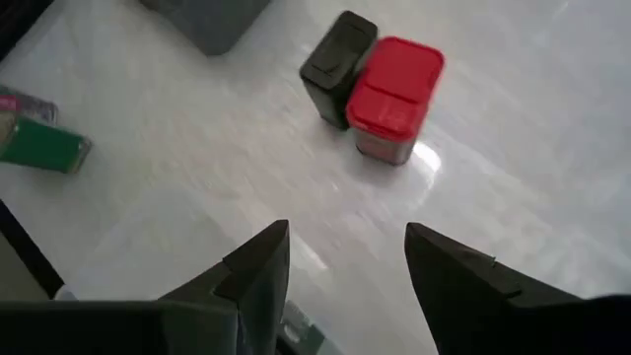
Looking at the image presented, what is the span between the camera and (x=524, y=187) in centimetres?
25.7

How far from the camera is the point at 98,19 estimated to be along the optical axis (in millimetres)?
387

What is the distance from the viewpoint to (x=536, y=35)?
277 mm

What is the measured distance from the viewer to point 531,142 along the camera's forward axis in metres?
0.262

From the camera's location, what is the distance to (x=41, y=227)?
13.55 inches

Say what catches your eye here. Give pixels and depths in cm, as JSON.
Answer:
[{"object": "red container", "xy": [396, 94], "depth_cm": 20.4}, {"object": "black box", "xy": [335, 61], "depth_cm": 21.5}]

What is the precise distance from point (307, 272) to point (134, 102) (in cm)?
26.7

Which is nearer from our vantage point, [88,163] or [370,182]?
[370,182]

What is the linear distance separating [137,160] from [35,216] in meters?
0.135

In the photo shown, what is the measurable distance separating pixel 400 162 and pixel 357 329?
14.3 cm

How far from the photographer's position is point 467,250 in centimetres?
8.1

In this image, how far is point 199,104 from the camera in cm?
33.4

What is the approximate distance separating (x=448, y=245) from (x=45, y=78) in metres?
0.497

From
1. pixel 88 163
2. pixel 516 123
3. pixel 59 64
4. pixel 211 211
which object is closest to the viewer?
pixel 516 123

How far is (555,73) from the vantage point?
0.268m

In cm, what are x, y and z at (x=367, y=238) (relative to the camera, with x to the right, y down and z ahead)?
(3.9, 5.0, 27.5)

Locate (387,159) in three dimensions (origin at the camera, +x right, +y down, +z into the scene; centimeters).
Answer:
(5.5, -1.7, 26.5)

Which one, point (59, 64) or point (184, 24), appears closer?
point (184, 24)
